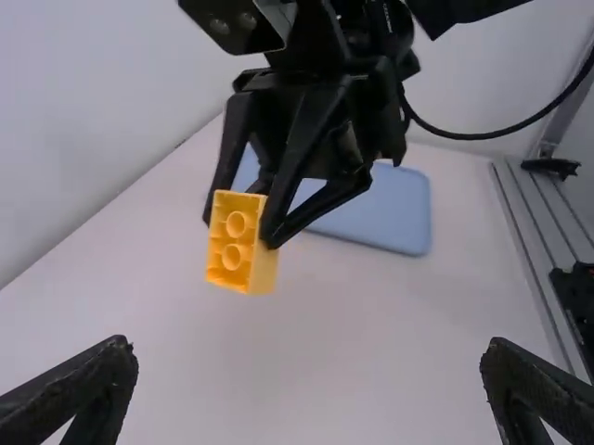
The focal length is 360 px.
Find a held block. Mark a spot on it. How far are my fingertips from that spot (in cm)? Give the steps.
Where the fingertips would meet: at (306, 357), depth ≈ 9.5 cm
Held block: at (240, 244), depth ≈ 17.6 cm
Ahead = object depth - fingertip depth = 17.6 - 9.5 = 8.1 cm
Right of the fingertips ≈ -3.2 cm
Down from the fingertips ≈ -2.6 cm
Total distance = sqrt(ahead^2 + right^2 + down^2) = sqrt(8.1^2 + (-3.2)^2 + (-2.6)^2) = 9.1 cm
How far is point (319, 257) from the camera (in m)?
0.54
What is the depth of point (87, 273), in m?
0.47
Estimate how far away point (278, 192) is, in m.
0.17
